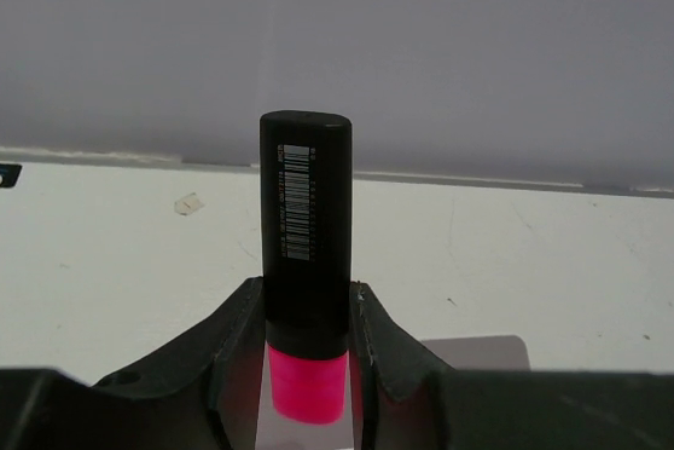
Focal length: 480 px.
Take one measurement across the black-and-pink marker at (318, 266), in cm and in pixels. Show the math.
Real size ≈ 2.4 cm
Edge pixels: (263, 267), (349, 266)
Apparent size = √((349 - 263)² + (267 - 266)²) = 86 px
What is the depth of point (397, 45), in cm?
47.2
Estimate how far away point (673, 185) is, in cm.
71.3
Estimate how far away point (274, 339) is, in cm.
14.1
